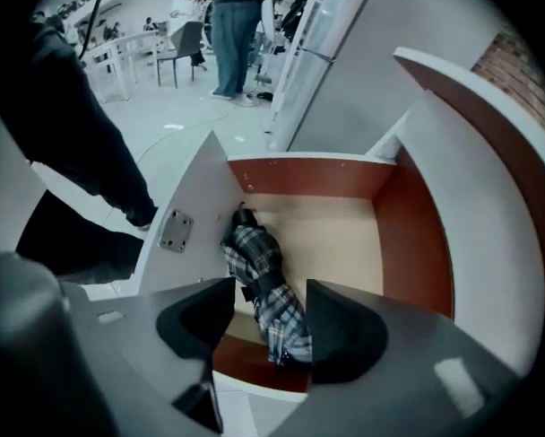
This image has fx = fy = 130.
Is the spot at (244,124) nearer to the point the photo was taken from than the folded plaid umbrella at (262,285)? Answer: no
Guess how far the drawer at (308,176) is from the lens. [m] Leave out the unit. Answer: 0.222
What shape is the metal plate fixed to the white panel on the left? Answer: Roughly rectangular
Camera-wise, the spot at (272,282) or the spot at (384,126), which is closer? Answer: spot at (272,282)
Using depth, how far is the folded plaid umbrella at (262,285) from the drawer at (308,176), in m? Leave out the unit. Answer: 0.186
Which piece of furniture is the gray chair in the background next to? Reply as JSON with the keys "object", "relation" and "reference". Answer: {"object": "gray chair", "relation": "next to", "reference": "white table"}
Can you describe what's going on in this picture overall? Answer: A two-fingered gripper is held over an open compartment with a pale bottom and reddish-brown inner sides, where a folded plaid umbrella is lying. Around it is a room with a light floor, and people's legs are visible nearby. A white table and a gray chair stand in the background.
